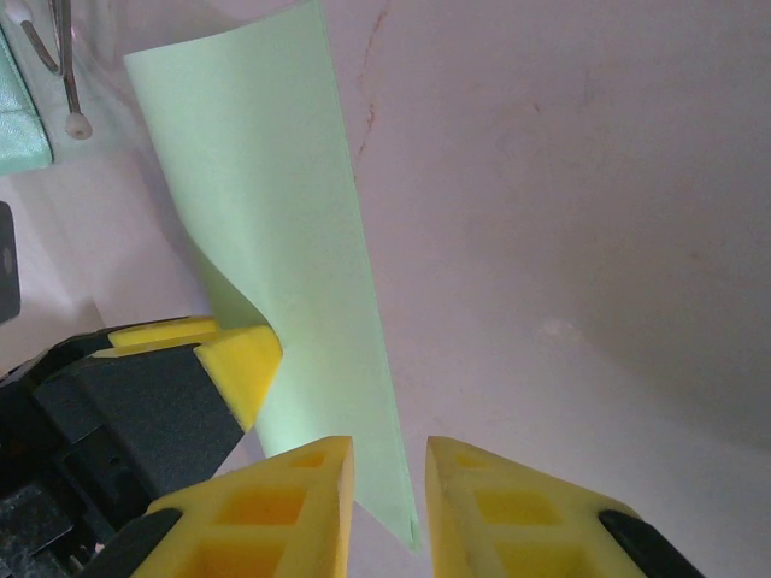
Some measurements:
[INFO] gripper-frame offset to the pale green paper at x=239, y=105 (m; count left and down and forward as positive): +0.048, -0.057, +0.092
